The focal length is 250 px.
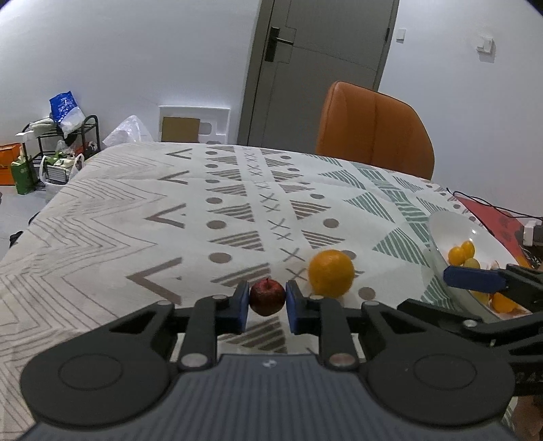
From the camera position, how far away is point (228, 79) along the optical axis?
1356 mm

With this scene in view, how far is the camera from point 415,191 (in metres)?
0.422

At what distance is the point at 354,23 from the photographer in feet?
3.848

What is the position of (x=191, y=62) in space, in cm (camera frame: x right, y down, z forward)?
(-47.3, -99.7, 124.8)

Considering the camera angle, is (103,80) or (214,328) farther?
(103,80)

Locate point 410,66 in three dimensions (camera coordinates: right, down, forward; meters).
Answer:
(0.850, -0.960, 1.108)

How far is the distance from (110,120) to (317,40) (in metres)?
1.452

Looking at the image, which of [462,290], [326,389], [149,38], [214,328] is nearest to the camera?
[326,389]

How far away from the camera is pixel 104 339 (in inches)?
2.39

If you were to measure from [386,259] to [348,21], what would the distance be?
1.676 meters

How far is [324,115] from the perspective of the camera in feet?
1.976

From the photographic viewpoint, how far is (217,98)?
1.417 metres

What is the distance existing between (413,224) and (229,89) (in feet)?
4.724

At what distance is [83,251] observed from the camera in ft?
0.591

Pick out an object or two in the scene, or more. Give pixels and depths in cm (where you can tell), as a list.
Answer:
- orange chair [373, 132]: 72.2 cm
- black cable [482, 200]
- small dark red apple [267, 297]: 12.7 cm

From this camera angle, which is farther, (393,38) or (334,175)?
(393,38)

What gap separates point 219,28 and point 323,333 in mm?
1643

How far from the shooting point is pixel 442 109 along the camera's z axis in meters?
0.942
